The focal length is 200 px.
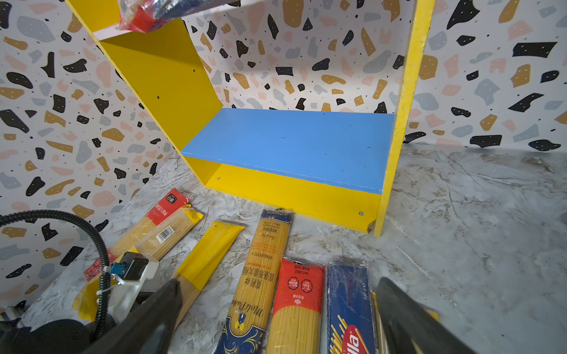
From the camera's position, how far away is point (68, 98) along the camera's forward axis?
1.914ft

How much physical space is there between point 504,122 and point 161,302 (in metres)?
0.689

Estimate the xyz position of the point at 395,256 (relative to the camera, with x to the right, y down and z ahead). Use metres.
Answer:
(0.221, 0.146, 0.377)

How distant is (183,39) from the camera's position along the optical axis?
493 millimetres

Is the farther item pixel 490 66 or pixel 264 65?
pixel 264 65

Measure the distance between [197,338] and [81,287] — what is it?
1.244ft

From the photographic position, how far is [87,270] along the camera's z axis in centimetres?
49.6

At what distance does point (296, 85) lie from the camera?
0.596 m

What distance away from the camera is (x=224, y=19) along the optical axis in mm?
541

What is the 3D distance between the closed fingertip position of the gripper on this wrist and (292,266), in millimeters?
310

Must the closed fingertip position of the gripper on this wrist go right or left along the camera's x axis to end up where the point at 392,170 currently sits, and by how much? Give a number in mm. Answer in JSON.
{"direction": "right", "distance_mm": 158}

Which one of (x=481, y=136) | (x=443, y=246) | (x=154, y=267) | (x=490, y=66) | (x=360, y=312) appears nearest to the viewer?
(x=360, y=312)

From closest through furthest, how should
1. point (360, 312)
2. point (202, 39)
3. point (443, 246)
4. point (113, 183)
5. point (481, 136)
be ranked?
point (360, 312), point (443, 246), point (481, 136), point (202, 39), point (113, 183)

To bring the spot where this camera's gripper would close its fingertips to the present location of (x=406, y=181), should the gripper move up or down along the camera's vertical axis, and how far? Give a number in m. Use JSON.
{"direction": "up", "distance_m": 0.036}

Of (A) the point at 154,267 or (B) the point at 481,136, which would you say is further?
(B) the point at 481,136

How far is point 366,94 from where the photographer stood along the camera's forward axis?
1.752 feet

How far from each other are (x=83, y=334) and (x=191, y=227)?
0.311 metres

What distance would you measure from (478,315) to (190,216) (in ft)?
1.965

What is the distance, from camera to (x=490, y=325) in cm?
29.0

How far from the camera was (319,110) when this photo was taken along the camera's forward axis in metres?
0.622

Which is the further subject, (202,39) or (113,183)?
(113,183)

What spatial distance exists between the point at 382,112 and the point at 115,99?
86.1 cm

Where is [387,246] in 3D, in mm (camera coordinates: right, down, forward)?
(214, 133, 392)

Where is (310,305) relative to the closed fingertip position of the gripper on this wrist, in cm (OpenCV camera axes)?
(5.4, 15.6, 24.2)

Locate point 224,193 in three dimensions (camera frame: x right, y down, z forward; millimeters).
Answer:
(-164, 53, 598)

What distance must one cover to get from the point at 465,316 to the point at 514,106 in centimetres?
42.3

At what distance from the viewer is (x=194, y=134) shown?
0.563 metres
